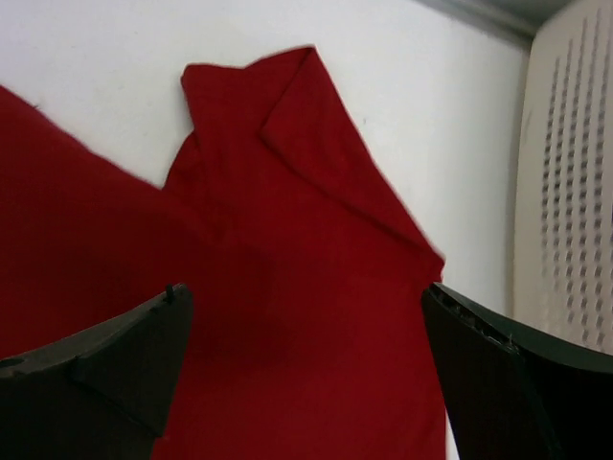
Q1. which of the sleeve located at (x=306, y=144) and the point at (x=518, y=151) does the camera see from farther away
A1. the point at (x=518, y=151)

Q2. Which is farther from the spot the photo was taken from, the point at (x=469, y=15) or the point at (x=103, y=405)?
A2. the point at (x=469, y=15)

Q3. Camera distance of the point at (x=90, y=316)?
A3. 9.2 inches

